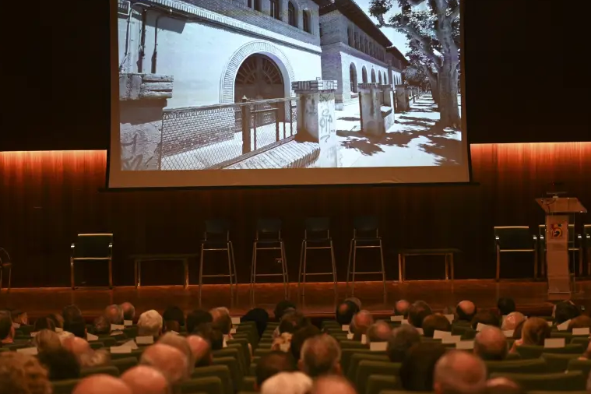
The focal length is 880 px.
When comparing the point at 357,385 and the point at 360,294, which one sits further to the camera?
the point at 360,294

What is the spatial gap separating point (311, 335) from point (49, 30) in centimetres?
922

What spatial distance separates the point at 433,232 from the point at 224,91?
3623mm

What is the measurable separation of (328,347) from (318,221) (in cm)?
786

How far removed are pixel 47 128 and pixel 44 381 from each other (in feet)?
32.4

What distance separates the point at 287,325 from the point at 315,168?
648 centimetres

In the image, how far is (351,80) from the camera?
11739 millimetres

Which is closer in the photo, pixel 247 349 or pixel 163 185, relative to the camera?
pixel 247 349

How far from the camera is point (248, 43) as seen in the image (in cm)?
1167

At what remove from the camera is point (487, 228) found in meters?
12.7

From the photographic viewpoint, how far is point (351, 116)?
11687mm

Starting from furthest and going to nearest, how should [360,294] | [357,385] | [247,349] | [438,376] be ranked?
[360,294] → [247,349] → [357,385] → [438,376]

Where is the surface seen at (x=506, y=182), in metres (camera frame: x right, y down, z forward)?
(3.05, -0.21, 12.78)

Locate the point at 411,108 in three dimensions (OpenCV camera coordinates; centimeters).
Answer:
(154, -117, 1178)

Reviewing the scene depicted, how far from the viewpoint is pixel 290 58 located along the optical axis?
11.7 m

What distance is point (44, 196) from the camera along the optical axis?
41.4ft

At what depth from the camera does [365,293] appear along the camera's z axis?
10987mm

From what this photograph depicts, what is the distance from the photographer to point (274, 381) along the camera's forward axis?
101 inches

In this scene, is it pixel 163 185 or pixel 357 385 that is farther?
pixel 163 185

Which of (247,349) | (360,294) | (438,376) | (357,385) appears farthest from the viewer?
(360,294)

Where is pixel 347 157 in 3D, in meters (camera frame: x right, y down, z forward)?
(0.68, -0.51, 11.59)

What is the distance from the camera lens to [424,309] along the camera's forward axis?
6.03 meters

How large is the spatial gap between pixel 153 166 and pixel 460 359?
9229 mm
